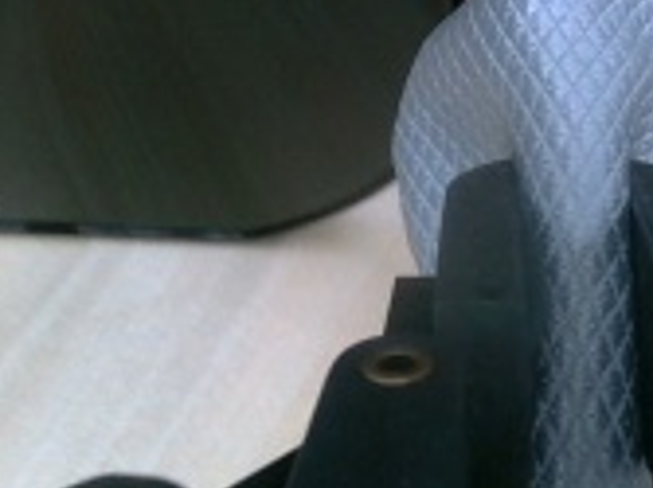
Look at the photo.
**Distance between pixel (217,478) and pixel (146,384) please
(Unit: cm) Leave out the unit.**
2.9

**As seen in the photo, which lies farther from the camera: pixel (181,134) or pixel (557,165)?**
pixel (181,134)

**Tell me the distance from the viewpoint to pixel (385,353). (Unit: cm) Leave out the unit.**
7.0

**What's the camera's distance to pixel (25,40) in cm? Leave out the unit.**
15.3

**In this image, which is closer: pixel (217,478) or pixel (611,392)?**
pixel (611,392)

